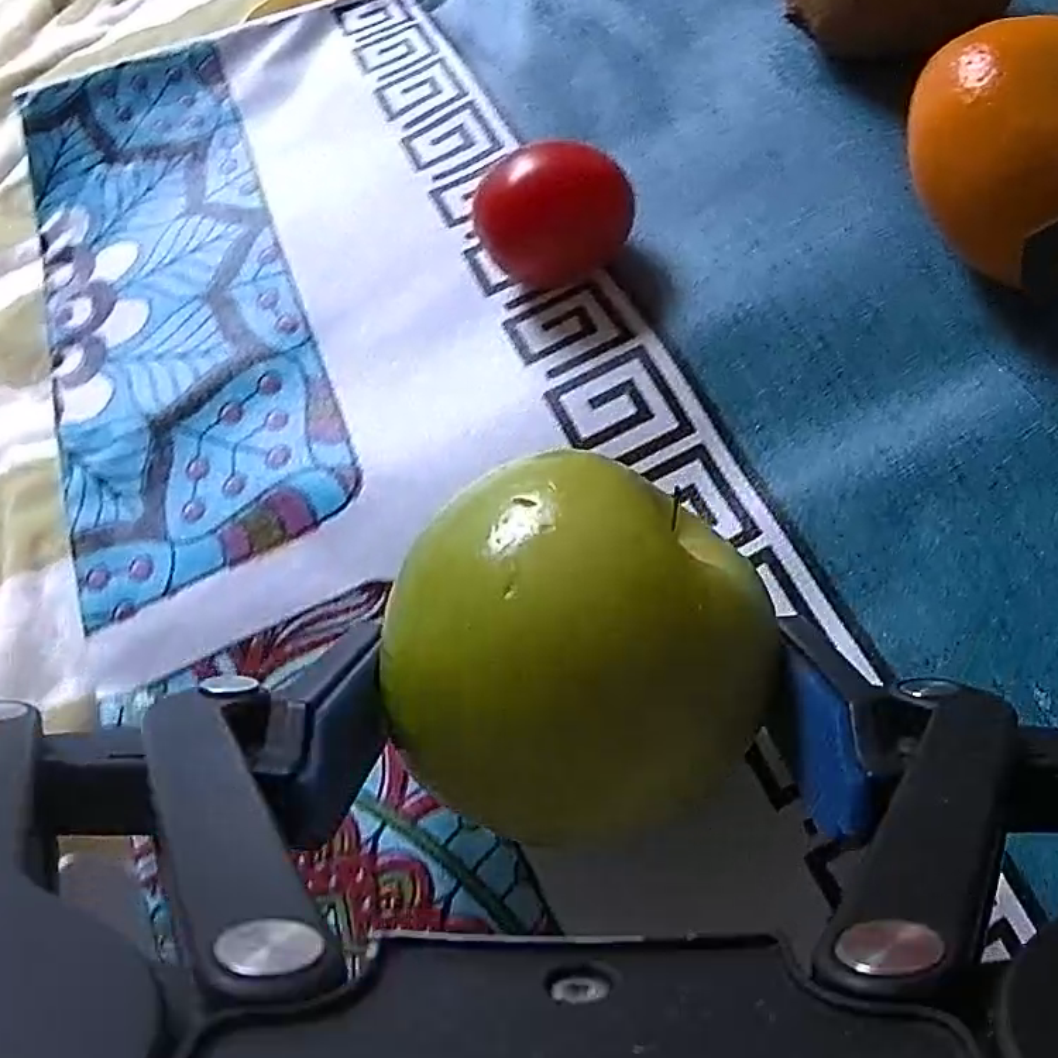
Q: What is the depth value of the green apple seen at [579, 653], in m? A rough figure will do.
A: 0.12
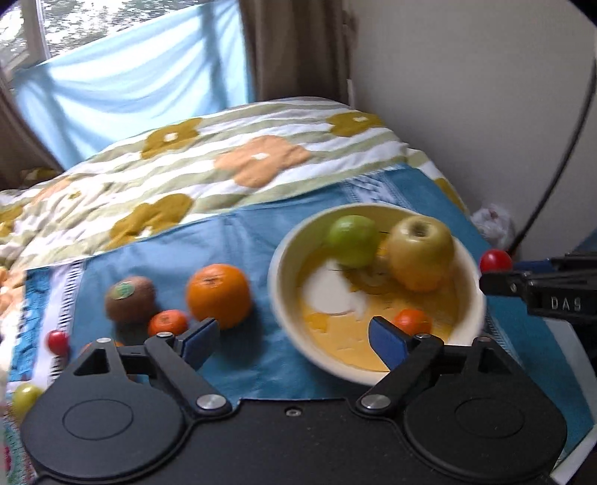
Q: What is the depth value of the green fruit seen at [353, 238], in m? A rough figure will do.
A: 0.26
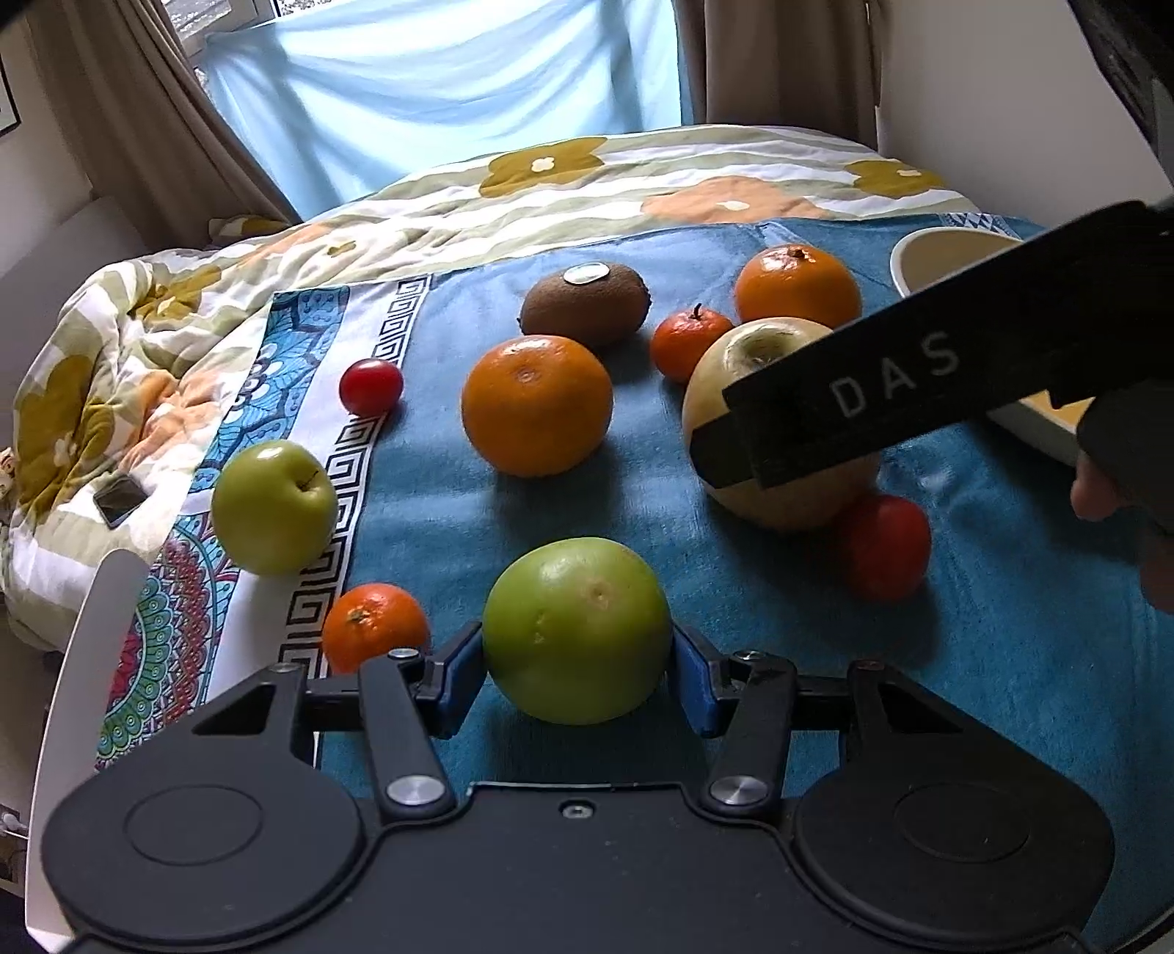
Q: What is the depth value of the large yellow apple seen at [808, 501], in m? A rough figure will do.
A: 0.16
